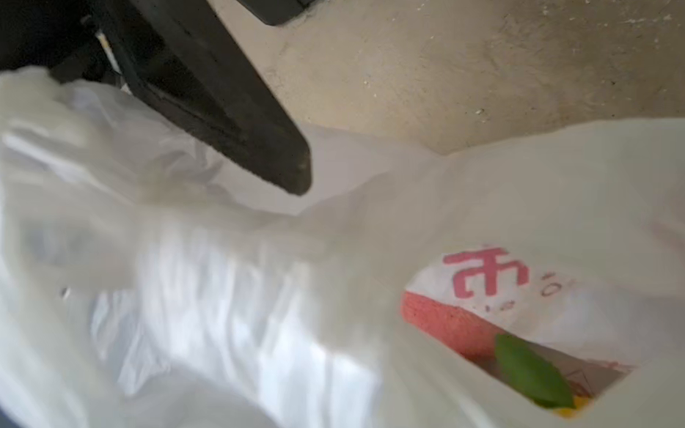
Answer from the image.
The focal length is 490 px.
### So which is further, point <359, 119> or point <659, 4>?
Point <359, 119>.

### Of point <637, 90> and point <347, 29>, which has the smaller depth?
Point <637, 90>.

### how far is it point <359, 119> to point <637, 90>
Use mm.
170 mm.

